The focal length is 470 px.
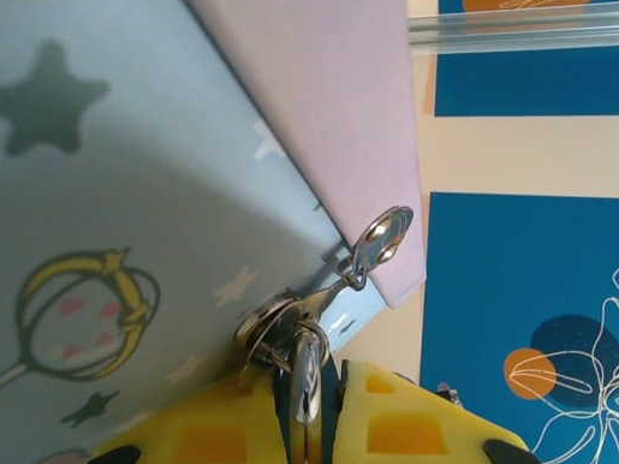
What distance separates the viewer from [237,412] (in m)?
0.073

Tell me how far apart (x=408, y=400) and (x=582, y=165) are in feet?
2.134

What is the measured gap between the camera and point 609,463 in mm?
560

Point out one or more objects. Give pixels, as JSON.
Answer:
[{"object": "silver hasp ring", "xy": [380, 238]}]

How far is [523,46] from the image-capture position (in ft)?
2.145

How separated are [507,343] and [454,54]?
0.410 m

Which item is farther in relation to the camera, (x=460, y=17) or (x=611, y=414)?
(x=460, y=17)

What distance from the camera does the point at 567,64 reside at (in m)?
0.639

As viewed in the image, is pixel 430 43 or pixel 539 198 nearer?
pixel 539 198

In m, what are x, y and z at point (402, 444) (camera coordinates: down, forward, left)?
(0.032, 0.072, -0.014)

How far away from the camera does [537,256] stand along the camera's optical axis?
0.613 meters

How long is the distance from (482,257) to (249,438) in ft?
2.009

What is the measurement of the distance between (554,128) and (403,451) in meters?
0.666

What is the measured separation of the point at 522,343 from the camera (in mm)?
603

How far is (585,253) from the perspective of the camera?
600mm

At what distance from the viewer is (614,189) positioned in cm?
60.3

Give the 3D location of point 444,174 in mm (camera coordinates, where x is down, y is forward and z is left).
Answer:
(-80, 659, -188)
